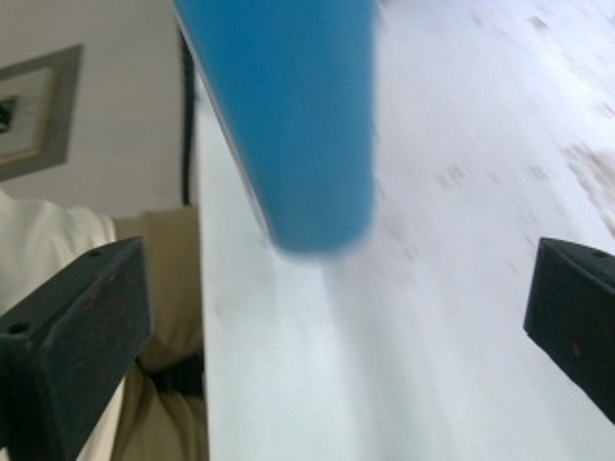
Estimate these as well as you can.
### What's the camera depth reading for the spot at pixel x=402, y=410?
approximately 19.9 centimeters

### Find the difference in distance from the camera, the spot at pixel x=60, y=47 versus the spot at pixel x=519, y=339.
approximately 174.5 centimeters

### Tell me which of the spot at pixel x=75, y=81 and the spot at pixel x=462, y=346 sits nearer to the lens.
the spot at pixel x=462, y=346

